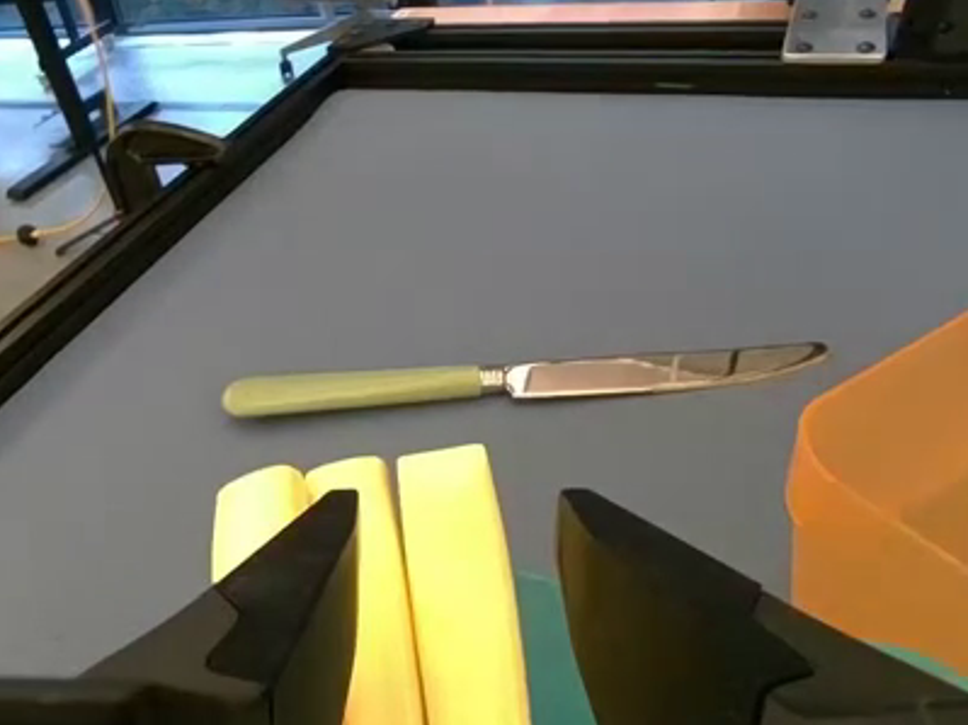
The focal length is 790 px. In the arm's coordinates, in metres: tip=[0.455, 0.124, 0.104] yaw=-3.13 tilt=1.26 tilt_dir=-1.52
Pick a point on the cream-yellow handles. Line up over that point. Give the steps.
Cream-yellow handles: pixel (377, 629)
Where the gripper would land: (471, 643)
Offset right in the picture: about -0.016 m
Offset up in the picture: about 0.003 m
Picture right, in the arm's axes = (cos(yaw), sin(yaw)) = (cos(-3.13), sin(-3.13)) = (-1.000, -0.012)
Picture up, in the arm's axes = (-sin(yaw), cos(yaw)) = (0.012, -1.000)
Move = offset right * picture right + offset up * picture up = -0.016 * (-1.000, -0.012) + 0.003 * (0.012, -1.000) = (0.016, -0.003) m
Target = tip + move = (0.455, 0.124) + (0.016, -0.003) = (0.471, 0.121) m
Distance to move = sqrt(0.016^2 + (-0.003)^2) = 0.016 m
Already lined up (within 0.02 m)? 0.016 < 0.02, so yes
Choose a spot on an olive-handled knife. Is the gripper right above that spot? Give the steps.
Olive-handled knife: pixel (522, 386)
Where the gripper would land: (471, 643)
Offset right in the picture: about 0.027 m
Offset up in the picture: about 0.147 m
Picture right, in the arm's axes = (cos(yaw), sin(yaw)) = (cos(-3.13), sin(-3.13)) = (-1.000, -0.012)
Picture up, in the arm's axes = (-sin(yaw), cos(yaw)) = (0.012, -1.000)
Move = offset right * picture right + offset up * picture up = 0.027 * (-1.000, -0.012) + 0.147 * (0.012, -1.000) = (-0.025, -0.147) m
Target = tip + move = (0.455, 0.124) + (-0.025, -0.147) = (0.430, -0.023) m
Distance to move = sqrt((-0.025)^2 + (-0.147)^2) = 0.149 m
Lined up (within 0.02 m)? 0.149 >= 0.02, so no
